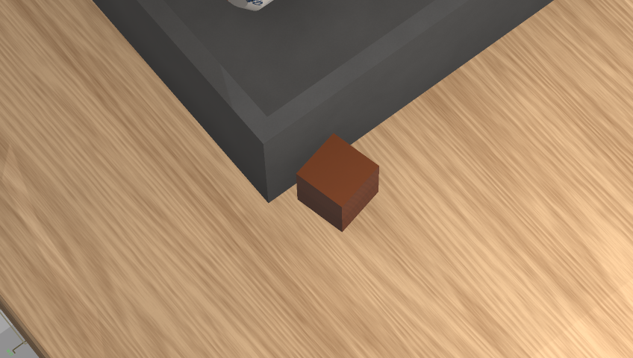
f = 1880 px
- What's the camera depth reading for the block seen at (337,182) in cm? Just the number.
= 106.5
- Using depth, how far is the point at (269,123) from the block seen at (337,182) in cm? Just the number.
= 5.8
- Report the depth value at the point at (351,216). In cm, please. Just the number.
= 108.4
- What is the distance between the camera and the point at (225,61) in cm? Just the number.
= 113.6
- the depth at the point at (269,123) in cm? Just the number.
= 103.5
